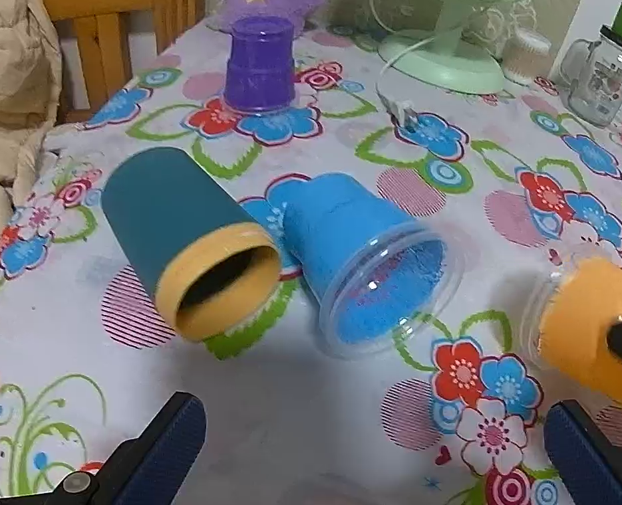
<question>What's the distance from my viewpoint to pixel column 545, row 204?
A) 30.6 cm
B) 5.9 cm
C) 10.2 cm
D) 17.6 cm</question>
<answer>A) 30.6 cm</answer>
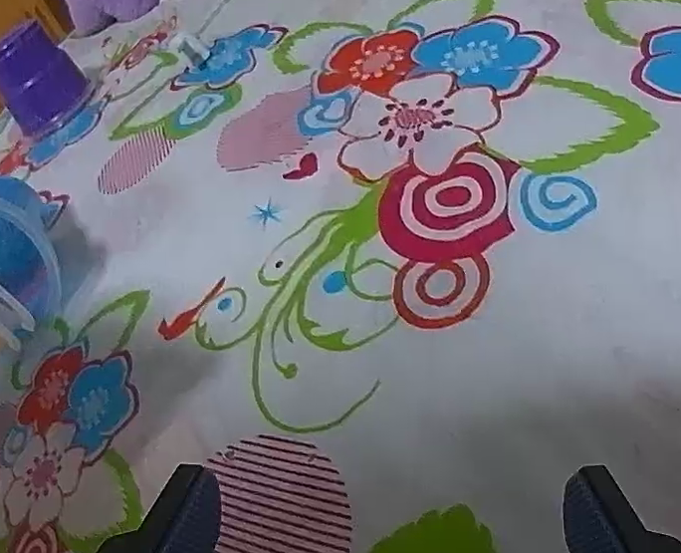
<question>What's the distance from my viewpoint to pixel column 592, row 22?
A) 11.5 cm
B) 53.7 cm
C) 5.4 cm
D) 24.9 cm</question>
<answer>D) 24.9 cm</answer>
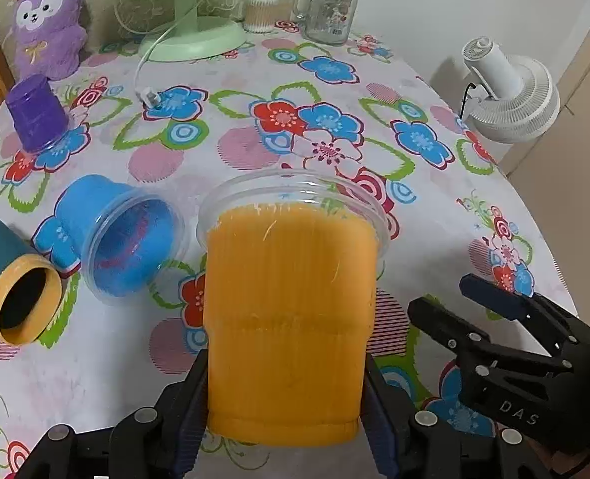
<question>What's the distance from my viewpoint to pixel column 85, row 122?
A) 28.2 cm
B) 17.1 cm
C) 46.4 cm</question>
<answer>A) 28.2 cm</answer>
